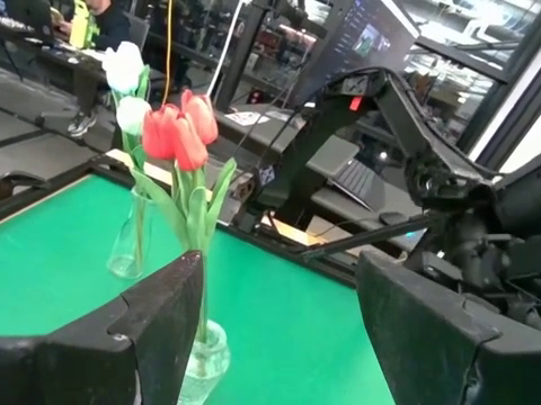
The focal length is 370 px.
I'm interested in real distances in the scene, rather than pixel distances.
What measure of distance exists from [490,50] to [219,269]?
355.3cm

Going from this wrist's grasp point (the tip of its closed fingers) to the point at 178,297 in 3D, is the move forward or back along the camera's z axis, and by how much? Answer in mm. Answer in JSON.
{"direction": "back", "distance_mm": 33}

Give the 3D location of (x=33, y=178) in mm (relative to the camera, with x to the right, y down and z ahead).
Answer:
(-424, -43, 620)

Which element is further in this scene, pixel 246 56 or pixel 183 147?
pixel 246 56

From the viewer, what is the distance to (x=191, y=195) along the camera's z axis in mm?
307

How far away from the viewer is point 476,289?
0.298 metres

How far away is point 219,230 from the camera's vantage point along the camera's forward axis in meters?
0.796

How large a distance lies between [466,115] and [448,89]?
0.972 ft

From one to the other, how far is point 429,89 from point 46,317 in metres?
3.609

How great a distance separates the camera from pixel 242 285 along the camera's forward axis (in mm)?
662

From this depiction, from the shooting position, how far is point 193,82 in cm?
340.4

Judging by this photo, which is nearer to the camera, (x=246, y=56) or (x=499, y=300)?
(x=499, y=300)

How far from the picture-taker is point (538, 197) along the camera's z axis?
1.089 ft

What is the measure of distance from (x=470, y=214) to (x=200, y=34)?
11.133ft

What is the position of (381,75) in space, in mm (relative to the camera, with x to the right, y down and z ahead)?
(153, -177, 520)

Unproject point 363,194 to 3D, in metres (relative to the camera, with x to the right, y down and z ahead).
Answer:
(0.295, -0.027, 1.192)

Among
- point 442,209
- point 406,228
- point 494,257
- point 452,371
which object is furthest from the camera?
point 406,228

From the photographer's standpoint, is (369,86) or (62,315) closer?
(62,315)

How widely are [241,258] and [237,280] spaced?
8.1 cm

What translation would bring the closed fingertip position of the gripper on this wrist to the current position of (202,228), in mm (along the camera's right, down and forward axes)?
(-65, 4, 217)

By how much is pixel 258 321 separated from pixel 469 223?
0.354 m

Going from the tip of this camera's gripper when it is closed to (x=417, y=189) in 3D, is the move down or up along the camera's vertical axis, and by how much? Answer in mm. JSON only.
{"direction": "up", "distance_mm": 35}

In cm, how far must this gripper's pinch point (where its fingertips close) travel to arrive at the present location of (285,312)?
56.4

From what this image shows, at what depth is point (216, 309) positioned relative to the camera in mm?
579

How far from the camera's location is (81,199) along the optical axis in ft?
2.233

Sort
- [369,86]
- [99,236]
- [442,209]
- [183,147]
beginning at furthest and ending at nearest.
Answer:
1. [99,236]
2. [369,86]
3. [442,209]
4. [183,147]

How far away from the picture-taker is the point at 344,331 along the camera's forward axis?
66.7 cm
